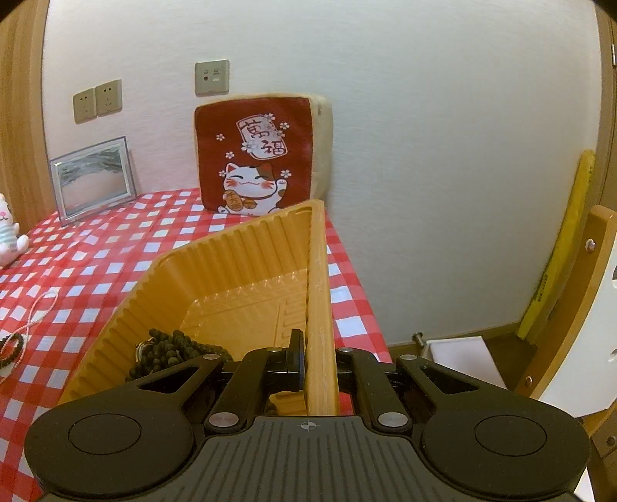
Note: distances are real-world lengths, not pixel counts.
So how far is the spot at (497, 116) from the spot at (394, 338)? The distance is about 36.6 inches.
How far away from the viewer does the spot at (530, 232) sit? Roughly 36.9 inches from the viewpoint.
What's the z-distance of the spot at (394, 338) from the camera? Around 44.5 inches.
Range to the spot at (206, 303)? 12.5 inches or so.
What distance separates the spot at (100, 140) from the spot at (367, 310)? Estimated: 30.9 inches.
Is the spot at (497, 116) less than 60 inches from the camera? Return a boolean. true
Could you estimate how far the spot at (100, 140) is from the camera? Its depth is about 22.6 inches.
